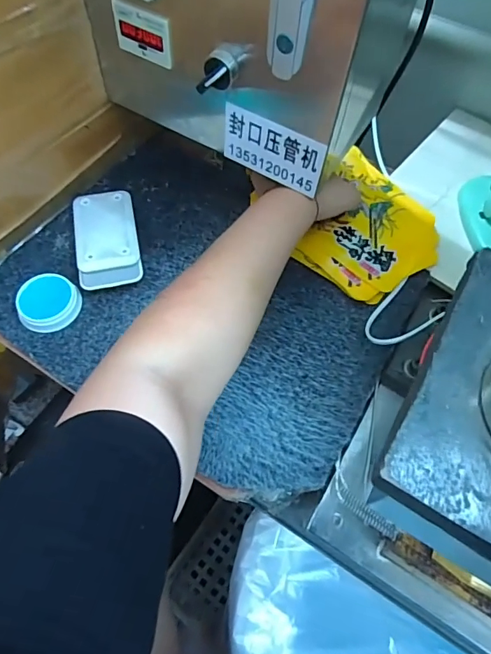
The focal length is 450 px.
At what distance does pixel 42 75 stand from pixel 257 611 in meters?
0.56

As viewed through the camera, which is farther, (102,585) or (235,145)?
(235,145)

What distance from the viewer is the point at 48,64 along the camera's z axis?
0.39m

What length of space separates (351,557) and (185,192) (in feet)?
1.38

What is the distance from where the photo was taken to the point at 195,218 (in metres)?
0.53

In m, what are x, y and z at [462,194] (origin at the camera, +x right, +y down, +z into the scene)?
(0.265, -0.164, 0.556)

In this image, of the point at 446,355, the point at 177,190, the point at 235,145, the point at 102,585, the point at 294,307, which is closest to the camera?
the point at 446,355

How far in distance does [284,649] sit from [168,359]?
0.35 metres

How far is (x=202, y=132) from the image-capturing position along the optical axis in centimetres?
43.0

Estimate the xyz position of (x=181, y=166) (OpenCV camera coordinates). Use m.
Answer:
(-0.080, -0.202, 0.557)

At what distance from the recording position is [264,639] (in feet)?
1.55

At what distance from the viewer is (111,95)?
1.507 feet

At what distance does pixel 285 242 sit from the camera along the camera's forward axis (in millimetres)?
410

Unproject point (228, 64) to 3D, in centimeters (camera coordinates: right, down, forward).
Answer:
(-1.4, -20.7, 34.9)

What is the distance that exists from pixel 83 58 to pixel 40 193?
0.14 m

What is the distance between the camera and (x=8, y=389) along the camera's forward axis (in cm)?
79.9

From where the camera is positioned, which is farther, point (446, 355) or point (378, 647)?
point (378, 647)

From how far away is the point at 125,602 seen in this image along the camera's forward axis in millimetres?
214

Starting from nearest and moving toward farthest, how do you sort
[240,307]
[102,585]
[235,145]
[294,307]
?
[102,585] → [240,307] → [235,145] → [294,307]

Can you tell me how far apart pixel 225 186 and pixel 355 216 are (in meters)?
0.16

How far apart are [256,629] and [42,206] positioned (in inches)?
19.70

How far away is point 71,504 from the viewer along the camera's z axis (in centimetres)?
25.0

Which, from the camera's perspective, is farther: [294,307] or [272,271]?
[294,307]
